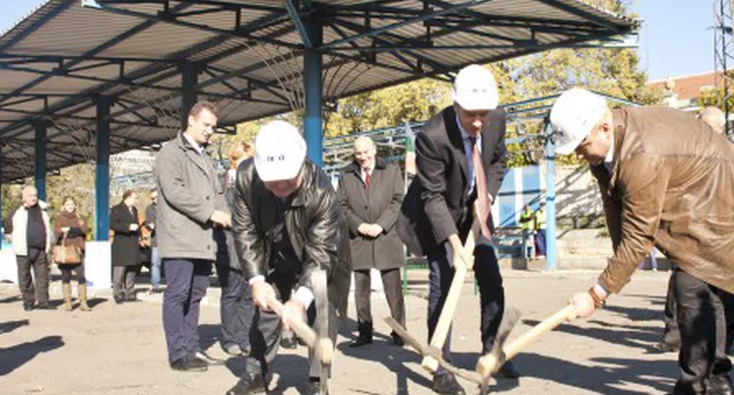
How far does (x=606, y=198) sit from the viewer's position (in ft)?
15.2

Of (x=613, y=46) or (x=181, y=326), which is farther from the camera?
(x=613, y=46)

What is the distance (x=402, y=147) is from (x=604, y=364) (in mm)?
18825

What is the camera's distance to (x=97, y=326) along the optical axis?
10.5m

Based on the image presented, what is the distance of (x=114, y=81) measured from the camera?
60.4 ft

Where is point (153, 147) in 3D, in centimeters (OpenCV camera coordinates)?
(-708, -166, 2814)

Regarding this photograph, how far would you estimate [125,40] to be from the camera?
15421 mm

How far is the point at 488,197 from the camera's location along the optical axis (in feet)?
18.4

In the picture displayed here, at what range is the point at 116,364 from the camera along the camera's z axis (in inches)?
291

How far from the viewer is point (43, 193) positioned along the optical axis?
2731cm

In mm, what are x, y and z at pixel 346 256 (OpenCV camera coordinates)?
(-133, 383, 5428)

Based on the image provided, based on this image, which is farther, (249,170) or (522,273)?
(522,273)

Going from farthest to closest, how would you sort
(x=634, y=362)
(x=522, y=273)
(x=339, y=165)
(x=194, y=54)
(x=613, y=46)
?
(x=339, y=165)
(x=522, y=273)
(x=194, y=54)
(x=613, y=46)
(x=634, y=362)

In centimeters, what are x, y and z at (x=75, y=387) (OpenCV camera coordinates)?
(-217, 142, 634)

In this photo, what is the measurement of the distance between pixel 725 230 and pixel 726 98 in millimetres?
19801

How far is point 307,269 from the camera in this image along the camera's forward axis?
4.98 m

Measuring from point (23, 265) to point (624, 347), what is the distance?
9902 mm

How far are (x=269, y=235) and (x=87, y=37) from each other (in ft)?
36.6

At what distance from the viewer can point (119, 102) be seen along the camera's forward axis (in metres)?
22.1

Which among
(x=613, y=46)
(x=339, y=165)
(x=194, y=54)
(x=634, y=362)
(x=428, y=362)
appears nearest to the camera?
(x=428, y=362)

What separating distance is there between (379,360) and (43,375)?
9.03ft

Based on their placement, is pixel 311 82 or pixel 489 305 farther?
pixel 311 82

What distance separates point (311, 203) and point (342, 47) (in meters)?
9.10
